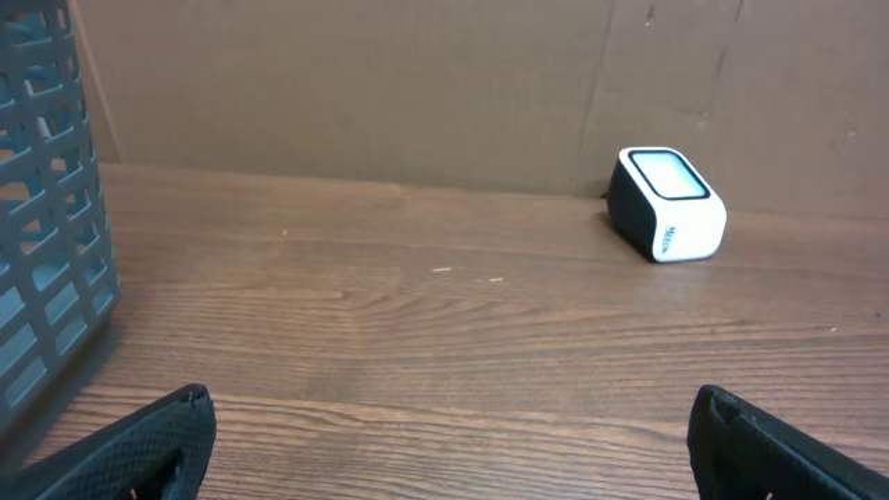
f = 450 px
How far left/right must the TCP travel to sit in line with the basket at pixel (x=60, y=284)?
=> Left 9 inches
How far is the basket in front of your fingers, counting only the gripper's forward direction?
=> 6 inches
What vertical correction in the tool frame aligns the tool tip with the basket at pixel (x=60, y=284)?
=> Down 2 inches
